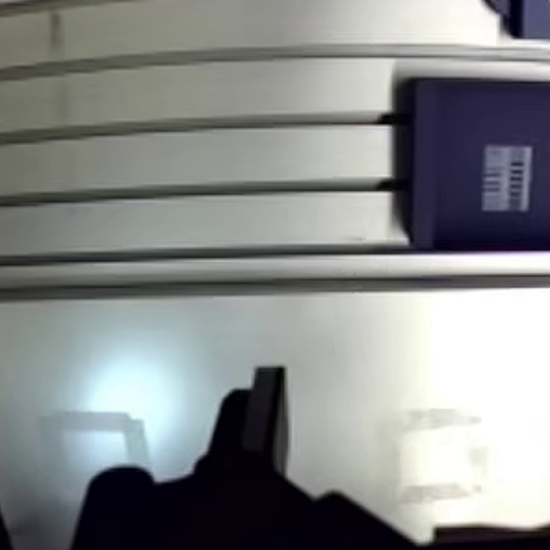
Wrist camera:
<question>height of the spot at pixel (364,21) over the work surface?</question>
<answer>0.0 inches.</answer>
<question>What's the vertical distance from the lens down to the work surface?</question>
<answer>20.4 inches.</answer>
